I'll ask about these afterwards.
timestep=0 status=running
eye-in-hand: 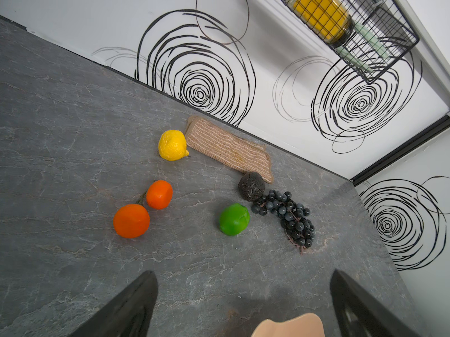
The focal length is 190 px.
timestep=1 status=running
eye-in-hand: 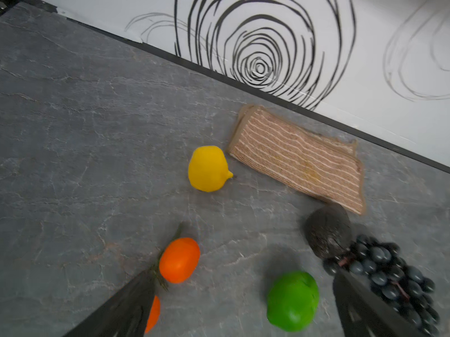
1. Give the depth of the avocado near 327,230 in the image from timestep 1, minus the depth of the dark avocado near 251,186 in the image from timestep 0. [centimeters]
-15.6
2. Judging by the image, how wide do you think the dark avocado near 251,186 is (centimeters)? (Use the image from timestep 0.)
5.9
